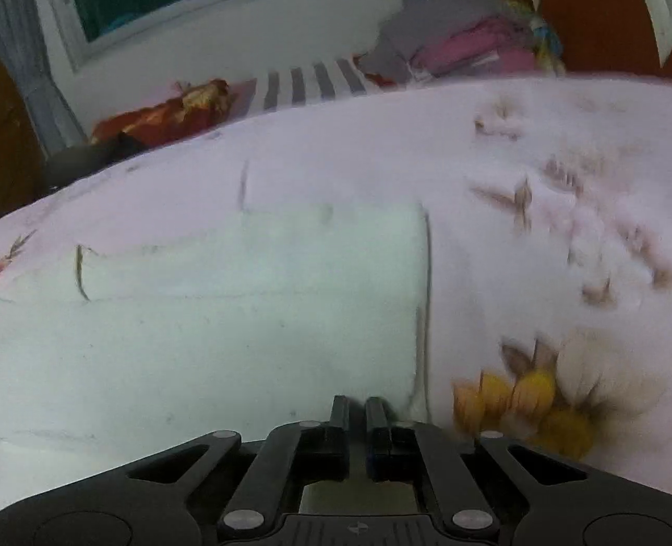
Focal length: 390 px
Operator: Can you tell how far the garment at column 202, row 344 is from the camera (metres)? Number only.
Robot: 0.194
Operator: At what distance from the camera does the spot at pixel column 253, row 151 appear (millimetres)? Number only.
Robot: 355
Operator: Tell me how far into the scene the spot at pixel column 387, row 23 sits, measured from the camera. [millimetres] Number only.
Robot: 1343
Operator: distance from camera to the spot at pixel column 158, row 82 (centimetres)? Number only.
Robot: 155.5
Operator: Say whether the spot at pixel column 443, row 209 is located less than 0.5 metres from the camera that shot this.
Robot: Yes.
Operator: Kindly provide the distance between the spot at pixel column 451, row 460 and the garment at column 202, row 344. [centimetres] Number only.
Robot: 15.3
